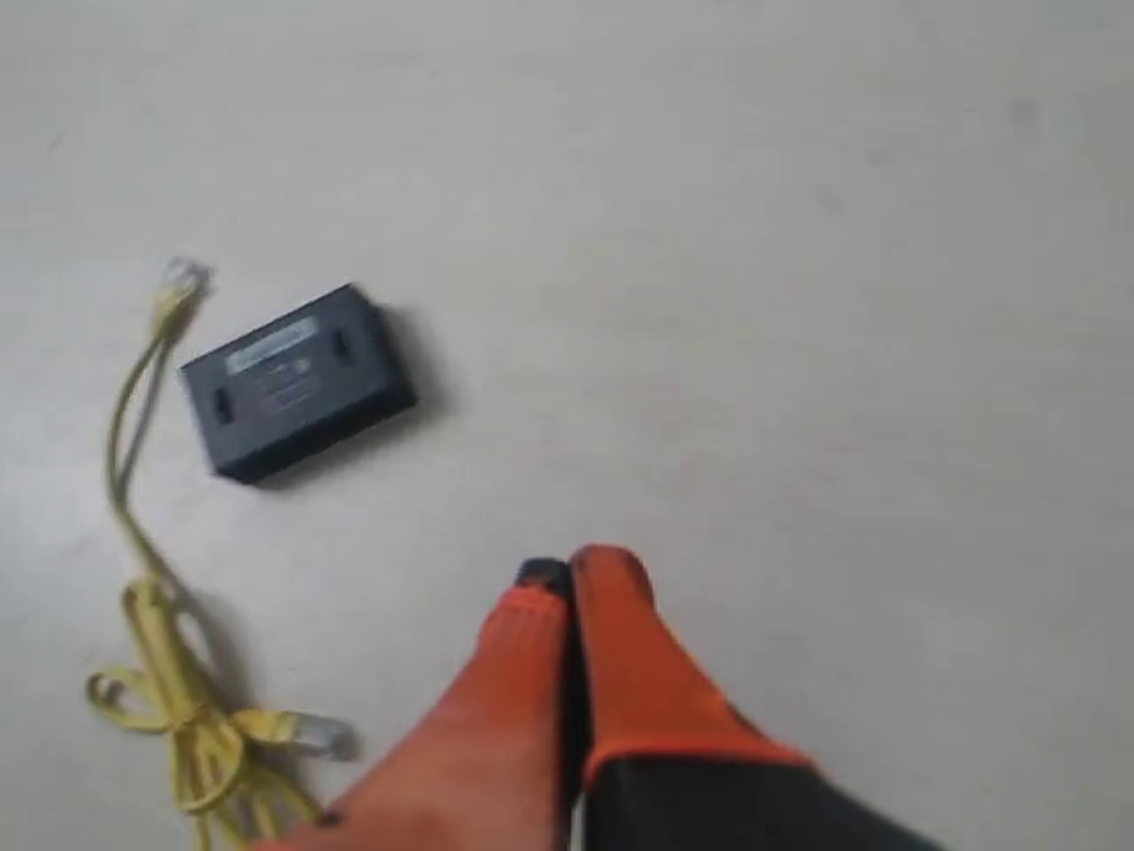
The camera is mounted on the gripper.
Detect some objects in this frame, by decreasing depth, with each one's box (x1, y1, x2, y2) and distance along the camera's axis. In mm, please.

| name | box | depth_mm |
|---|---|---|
| black rectangular box | [183, 284, 416, 482] | 345 |
| yellow ethernet cable | [85, 259, 347, 851] | 316 |

